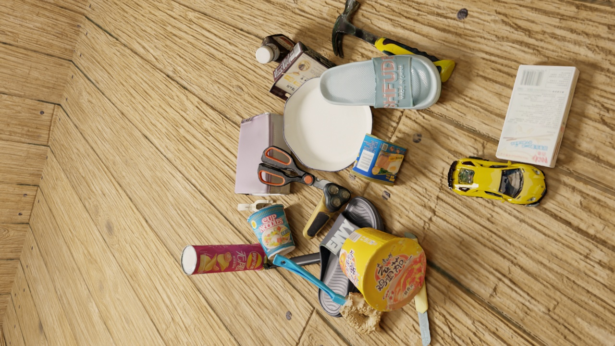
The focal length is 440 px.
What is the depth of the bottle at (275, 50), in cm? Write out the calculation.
Edge pixels: (282, 34), (263, 64)
Actual span across the line of sight ≈ 8.4 cm
Apparent span = √((282 − 263)² + (64 − 34)²) = 36 px
Depth = focal length × actual span / apparent span = 440 × 8.4 / 36 = 102.7 cm
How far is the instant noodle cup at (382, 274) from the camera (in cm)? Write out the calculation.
Edge pixels: (339, 263), (426, 263)
Actual span across the line of sight ≈ 16.1 cm
Apparent span = 426 − 339 = 87 px
Depth = focal length × actual span / apparent span = 440 × 16.1 / 87 = 81.4 cm
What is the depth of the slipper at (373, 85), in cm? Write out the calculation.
Edge pixels: (319, 82), (441, 82)
Actual span across the line of sight ≈ 23.3 cm
Apparent span = 441 − 319 = 122 px
Depth = focal length × actual span / apparent span = 440 × 23.3 / 122 = 84.0 cm
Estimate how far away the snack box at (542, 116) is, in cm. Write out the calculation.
Edge pixels: (550, 65), (524, 163)
Actual span across the line of sight ≈ 16.1 cm
Apparent span = √((550 − 524)² + (163 − 65)²) = 101 px
Depth = focal length × actual span / apparent span = 440 × 16.1 / 101 = 70.1 cm
